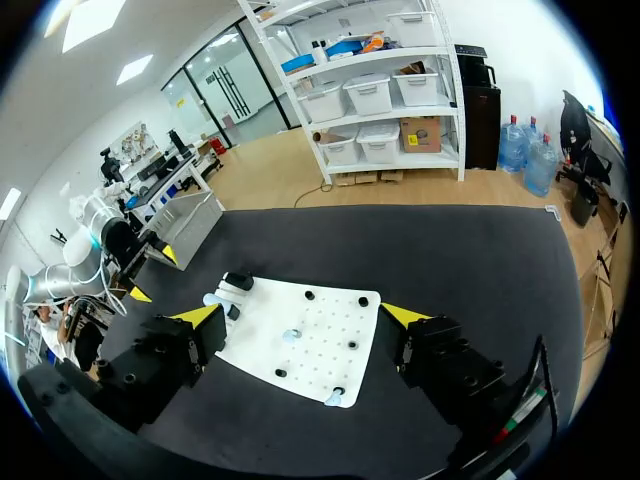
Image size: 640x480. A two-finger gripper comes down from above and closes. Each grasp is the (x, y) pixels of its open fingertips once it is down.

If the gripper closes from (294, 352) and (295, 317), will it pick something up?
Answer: Yes

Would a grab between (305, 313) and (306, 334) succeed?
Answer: No

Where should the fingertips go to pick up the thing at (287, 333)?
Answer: [[292, 324], [292, 345]]

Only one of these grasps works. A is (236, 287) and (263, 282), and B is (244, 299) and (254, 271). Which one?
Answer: B

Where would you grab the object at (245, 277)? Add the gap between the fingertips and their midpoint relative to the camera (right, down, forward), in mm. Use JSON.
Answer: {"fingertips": [[225, 283], [263, 277]], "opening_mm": 87, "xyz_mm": [-116, 85, 363]}

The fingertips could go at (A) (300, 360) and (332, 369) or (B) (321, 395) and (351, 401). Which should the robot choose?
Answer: B

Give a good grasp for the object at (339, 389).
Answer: [[321, 392], [352, 398]]

